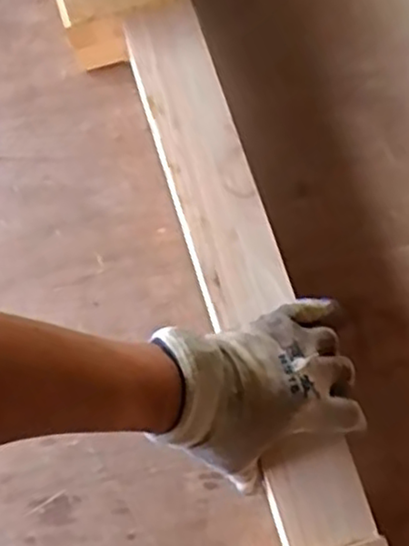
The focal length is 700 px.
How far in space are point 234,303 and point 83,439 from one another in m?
0.174

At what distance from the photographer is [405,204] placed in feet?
2.051

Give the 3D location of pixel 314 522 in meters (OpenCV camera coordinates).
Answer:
(0.080, 0.182, 0.491)

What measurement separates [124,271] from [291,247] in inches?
5.95

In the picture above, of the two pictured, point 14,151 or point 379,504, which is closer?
point 379,504

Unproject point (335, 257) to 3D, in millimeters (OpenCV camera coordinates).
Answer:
(118, -13, 626)

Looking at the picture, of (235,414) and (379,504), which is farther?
(379,504)

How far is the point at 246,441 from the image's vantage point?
0.475 meters

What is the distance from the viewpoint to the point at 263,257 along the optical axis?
546 mm

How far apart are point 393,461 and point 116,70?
44.2 cm

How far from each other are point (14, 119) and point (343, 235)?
32.5cm

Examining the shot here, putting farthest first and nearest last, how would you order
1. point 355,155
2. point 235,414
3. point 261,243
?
1. point 355,155
2. point 261,243
3. point 235,414

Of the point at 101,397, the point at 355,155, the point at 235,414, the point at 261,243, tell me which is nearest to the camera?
the point at 101,397

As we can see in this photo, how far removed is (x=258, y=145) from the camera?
0.638m

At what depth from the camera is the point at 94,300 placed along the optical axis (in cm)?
62.1

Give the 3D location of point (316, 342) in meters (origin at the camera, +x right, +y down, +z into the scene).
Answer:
(0.084, 0.052, 0.512)

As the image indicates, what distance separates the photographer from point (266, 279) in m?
0.537

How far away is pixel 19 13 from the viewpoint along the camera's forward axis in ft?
2.324

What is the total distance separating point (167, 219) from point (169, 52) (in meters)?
0.142

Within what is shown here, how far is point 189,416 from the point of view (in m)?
0.436

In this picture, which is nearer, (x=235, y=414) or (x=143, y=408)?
(x=143, y=408)

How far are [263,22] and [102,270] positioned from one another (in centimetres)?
27.6

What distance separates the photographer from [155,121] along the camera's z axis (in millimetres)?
599
